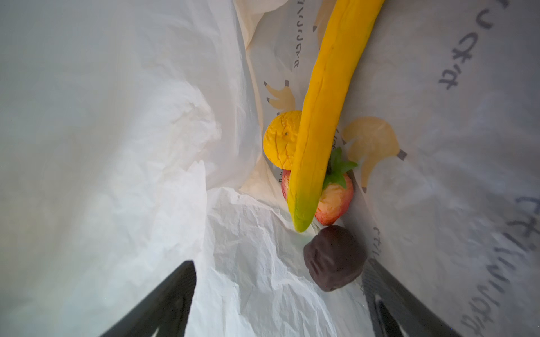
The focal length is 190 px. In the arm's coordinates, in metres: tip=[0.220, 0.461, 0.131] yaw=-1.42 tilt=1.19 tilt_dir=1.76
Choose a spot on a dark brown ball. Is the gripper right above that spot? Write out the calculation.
Dark brown ball: pixel (335, 258)
Going straight down, the gripper lands at: (418, 210)
Gap right in the picture ≈ -0.035 m
Gap up in the picture ≈ -0.076 m
Picture right, in the arm's axes = (cos(yaw), sin(yaw)) = (cos(-1.42), sin(-1.42)) = (0.150, -0.989)
Picture up, in the arm's axes = (-sin(yaw), cos(yaw)) = (0.989, 0.150)
Move = gap right × picture right + gap up × picture up = -0.035 × (0.150, -0.989) + (-0.076) × (0.989, 0.150) = (-0.080, 0.023) m
New position = tip + move = (0.220, 0.461) + (-0.080, 0.023) = (0.140, 0.484) m
Length of the move = √((-0.080)² + 0.023²) = 0.083 m
Lined up (within 0.02 m)? 0.083 ≥ 0.02, so no
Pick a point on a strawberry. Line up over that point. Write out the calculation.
Strawberry: pixel (336, 198)
Going straight down, the gripper lands at: (418, 210)
Gap right in the picture ≈ -0.055 m
Gap up in the picture ≈ -0.023 m (as if seen from straight overhead; perspective puts the point's pixel above the landing spot)
Picture right, in the arm's axes = (cos(yaw), sin(yaw)) = (cos(-1.42), sin(-1.42)) = (0.150, -0.989)
Picture up, in the arm's axes = (-sin(yaw), cos(yaw)) = (0.989, 0.150)
Move = gap right × picture right + gap up × picture up = -0.055 × (0.150, -0.989) + (-0.023) × (0.989, 0.150) = (-0.031, 0.051) m
New position = tip + move = (0.220, 0.461) + (-0.031, 0.051) = (0.189, 0.512) m
Length of the move = √((-0.031)² + 0.051²) = 0.060 m
Lined up before moving (within 0.02 m)? 0.060 ≥ 0.02, so no
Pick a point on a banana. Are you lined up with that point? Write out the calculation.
Banana: pixel (321, 131)
Going straight down, the gripper lands at: (418, 210)
Gap right in the picture ≈ -0.068 m
Gap up in the picture ≈ 0.037 m
Picture right, in the arm's axes = (cos(yaw), sin(yaw)) = (cos(-1.42), sin(-1.42)) = (0.150, -0.989)
Picture up, in the arm's axes = (-sin(yaw), cos(yaw)) = (0.989, 0.150)
Move = gap right × picture right + gap up × picture up = -0.068 × (0.150, -0.989) + 0.037 × (0.989, 0.150) = (0.026, 0.073) m
New position = tip + move = (0.220, 0.461) + (0.026, 0.073) = (0.246, 0.534) m
Length of the move = √(0.026² + 0.073²) = 0.077 m
Lined up (within 0.02 m)? 0.077 ≥ 0.02, so no
